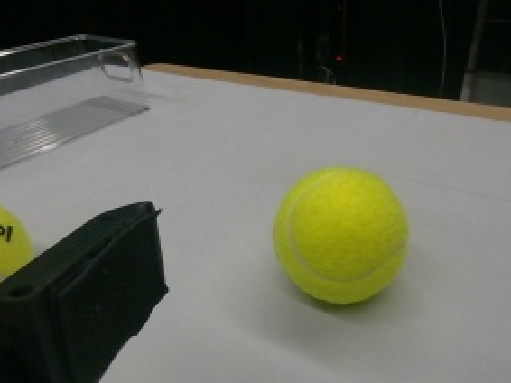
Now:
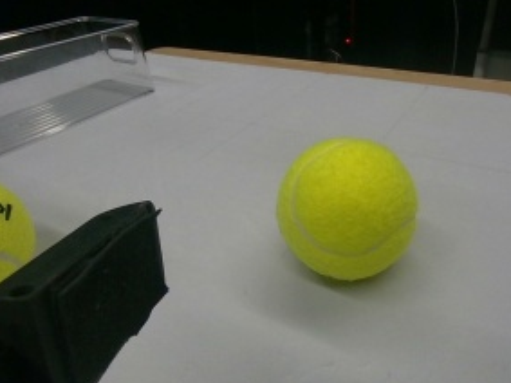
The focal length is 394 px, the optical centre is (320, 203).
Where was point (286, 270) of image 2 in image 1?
[280, 292]
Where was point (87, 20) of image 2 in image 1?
[85, 38]
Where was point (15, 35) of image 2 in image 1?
[11, 53]
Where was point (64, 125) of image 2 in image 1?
[58, 142]
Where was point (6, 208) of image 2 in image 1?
[7, 230]
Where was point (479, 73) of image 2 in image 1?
[466, 95]
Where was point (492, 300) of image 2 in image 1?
[478, 324]
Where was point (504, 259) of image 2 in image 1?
[490, 283]
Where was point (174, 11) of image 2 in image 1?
[167, 26]
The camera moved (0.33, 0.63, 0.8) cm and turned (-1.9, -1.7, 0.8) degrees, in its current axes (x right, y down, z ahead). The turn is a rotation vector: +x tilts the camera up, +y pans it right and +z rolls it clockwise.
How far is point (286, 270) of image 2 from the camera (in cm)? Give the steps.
In image 1: (280, 292)
Lens distortion: small
Corrected for the turn = (280, 292) rotated by (1.9, 1.7, -0.8) degrees = (293, 279)
Parallax in y = 279 - 270 = 9 px, too small to triangulate
Estimated depth ≈ 20.4 cm
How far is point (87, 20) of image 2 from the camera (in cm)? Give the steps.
In image 1: (85, 38)
Lens distortion: small
Corrected for the turn = (85, 38) rotated by (1.9, 1.7, -0.8) degrees = (95, 29)
Parallax in y = 29 - 20 = 9 px, too small to triangulate
Estimated depth ≈ 41.8 cm
